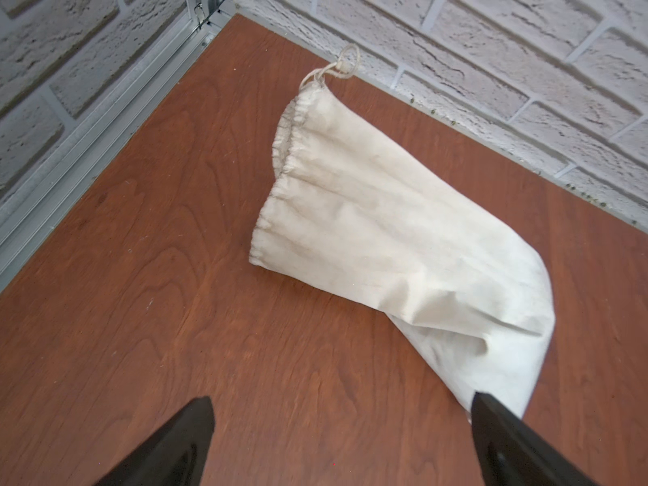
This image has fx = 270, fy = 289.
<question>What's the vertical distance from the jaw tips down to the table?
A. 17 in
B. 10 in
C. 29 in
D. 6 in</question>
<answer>D. 6 in</answer>
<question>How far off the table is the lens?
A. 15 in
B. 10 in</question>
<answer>B. 10 in</answer>
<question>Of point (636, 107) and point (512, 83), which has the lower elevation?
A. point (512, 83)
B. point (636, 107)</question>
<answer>A. point (512, 83)</answer>
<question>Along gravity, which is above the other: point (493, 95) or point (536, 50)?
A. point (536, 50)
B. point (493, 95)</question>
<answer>A. point (536, 50)</answer>
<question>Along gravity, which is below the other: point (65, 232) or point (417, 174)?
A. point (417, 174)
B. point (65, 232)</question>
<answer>B. point (65, 232)</answer>
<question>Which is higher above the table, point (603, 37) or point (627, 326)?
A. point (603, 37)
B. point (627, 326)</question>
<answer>A. point (603, 37)</answer>
